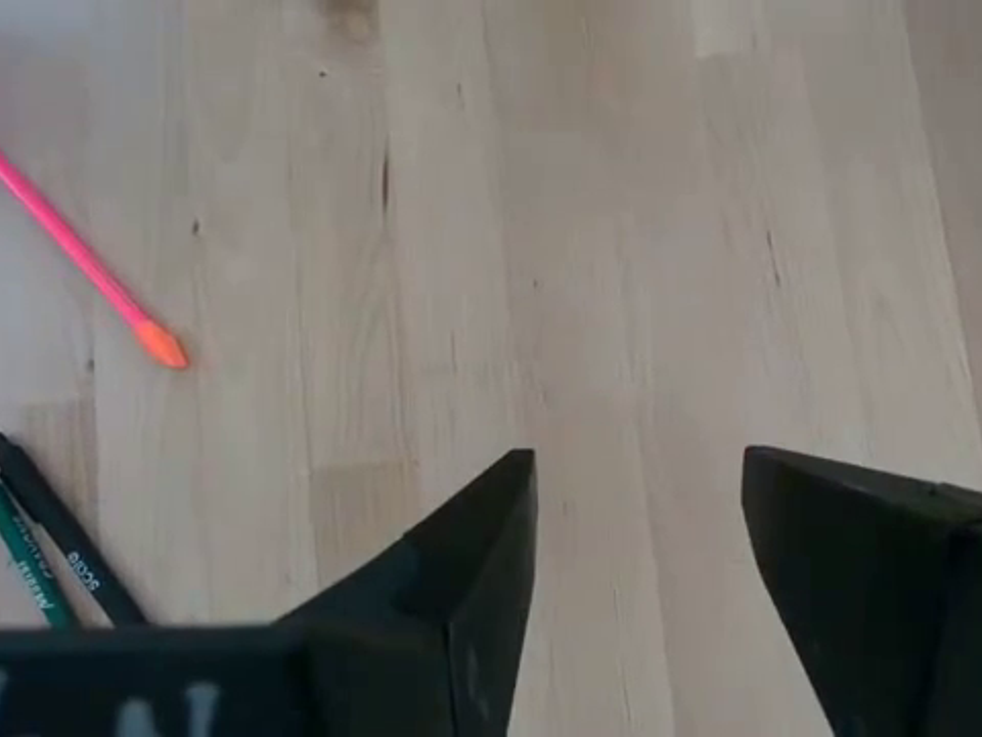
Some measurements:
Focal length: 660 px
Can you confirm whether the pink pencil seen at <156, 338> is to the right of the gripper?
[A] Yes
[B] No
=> [B]
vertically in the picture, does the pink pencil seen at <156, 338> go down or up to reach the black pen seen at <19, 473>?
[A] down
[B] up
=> [A]
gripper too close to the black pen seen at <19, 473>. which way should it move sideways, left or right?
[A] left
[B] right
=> [B]
